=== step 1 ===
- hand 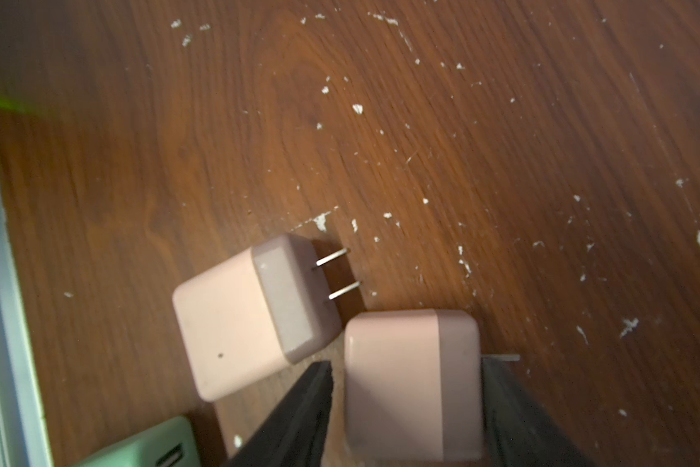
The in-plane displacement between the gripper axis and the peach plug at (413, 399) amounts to 0.3 cm right and 0.0 cm down.
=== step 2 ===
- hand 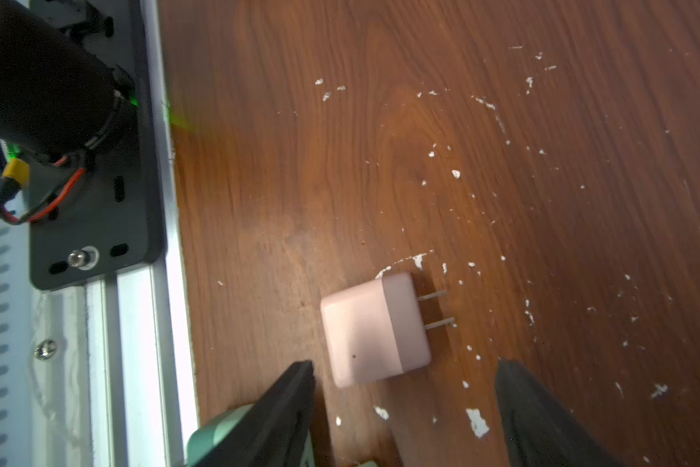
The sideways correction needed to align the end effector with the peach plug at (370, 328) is 1.4 cm left.
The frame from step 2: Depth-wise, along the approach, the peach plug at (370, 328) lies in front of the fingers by 3.3 cm.
